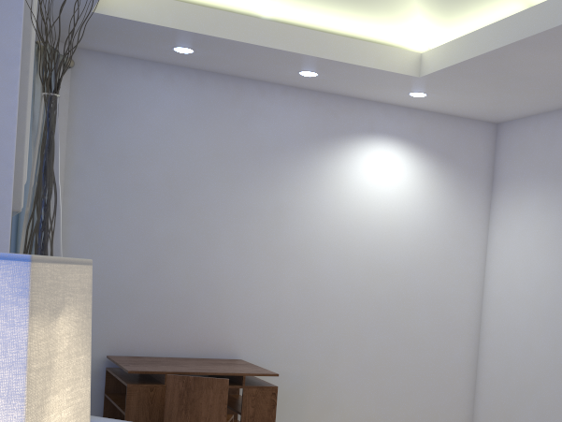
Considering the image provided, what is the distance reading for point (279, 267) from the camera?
5.79 meters

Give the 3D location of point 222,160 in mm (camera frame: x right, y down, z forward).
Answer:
(-391, -332, 5684)

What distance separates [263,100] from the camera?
19.1 ft

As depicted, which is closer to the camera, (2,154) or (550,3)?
(2,154)

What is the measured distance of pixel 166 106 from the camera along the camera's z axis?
18.3 ft

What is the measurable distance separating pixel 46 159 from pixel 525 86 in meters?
4.33

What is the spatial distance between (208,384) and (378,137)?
246 centimetres

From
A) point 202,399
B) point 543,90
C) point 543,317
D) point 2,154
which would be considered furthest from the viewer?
point 543,317

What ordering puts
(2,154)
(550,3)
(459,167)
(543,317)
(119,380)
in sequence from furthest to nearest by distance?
(459,167), (543,317), (119,380), (550,3), (2,154)

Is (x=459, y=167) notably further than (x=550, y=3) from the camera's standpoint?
Yes

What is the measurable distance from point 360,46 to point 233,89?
3.30 feet

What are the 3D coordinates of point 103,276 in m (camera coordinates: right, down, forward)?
(-1.13, 0.42, 5.37)

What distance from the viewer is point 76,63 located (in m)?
5.38

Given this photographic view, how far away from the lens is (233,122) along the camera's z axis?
18.8 feet

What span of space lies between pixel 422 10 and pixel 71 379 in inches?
181

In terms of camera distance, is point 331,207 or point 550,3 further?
point 331,207

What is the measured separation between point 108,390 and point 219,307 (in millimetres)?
904

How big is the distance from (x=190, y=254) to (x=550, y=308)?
2.50m

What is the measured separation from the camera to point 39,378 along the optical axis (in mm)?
804

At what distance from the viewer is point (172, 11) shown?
15.6ft

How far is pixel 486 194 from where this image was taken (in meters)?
6.42

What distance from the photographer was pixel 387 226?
6104 millimetres

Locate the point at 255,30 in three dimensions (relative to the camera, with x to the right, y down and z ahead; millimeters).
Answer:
(-137, -1020, 4916)
